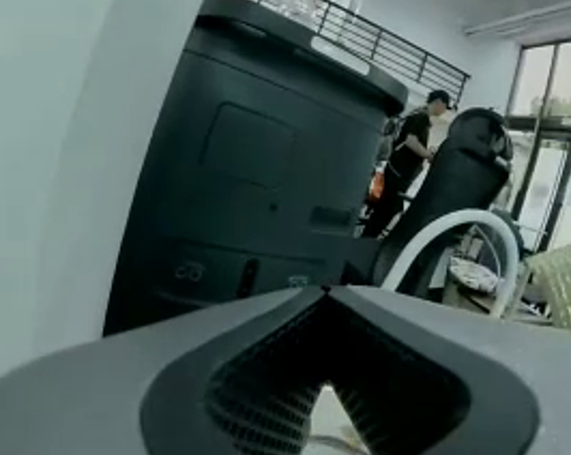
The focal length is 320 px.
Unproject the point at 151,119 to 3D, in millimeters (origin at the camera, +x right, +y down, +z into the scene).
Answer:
(-154, -115, 342)

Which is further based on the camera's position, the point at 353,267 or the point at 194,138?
the point at 353,267

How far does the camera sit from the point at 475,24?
4855 mm

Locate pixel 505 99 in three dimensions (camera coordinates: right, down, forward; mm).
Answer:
(4336, -2304, 5112)

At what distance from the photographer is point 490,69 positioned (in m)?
5.183

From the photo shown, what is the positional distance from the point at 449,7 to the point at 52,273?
7.163m

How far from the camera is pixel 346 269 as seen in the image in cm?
119.1

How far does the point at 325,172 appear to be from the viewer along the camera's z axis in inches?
25.71

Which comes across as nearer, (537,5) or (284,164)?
(284,164)

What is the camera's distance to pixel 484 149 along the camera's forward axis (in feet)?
3.024

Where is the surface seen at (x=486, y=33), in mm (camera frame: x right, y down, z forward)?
(3958, -3634, 4786)

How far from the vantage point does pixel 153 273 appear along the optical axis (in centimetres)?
59.7

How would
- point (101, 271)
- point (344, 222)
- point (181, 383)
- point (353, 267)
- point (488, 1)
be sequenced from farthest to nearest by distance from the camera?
1. point (488, 1)
2. point (353, 267)
3. point (344, 222)
4. point (101, 271)
5. point (181, 383)

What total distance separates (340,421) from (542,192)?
5.807 meters

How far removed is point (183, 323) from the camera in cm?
9.4

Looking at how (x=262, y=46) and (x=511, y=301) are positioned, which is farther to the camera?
(x=511, y=301)

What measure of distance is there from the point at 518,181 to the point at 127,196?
20.511 ft

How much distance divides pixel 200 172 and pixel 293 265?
0.916ft

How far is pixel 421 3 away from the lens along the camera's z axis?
4825mm

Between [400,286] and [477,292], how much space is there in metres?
0.584

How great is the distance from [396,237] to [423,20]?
19.843ft

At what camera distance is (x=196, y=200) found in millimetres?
573

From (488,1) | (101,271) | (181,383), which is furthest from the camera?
(488,1)
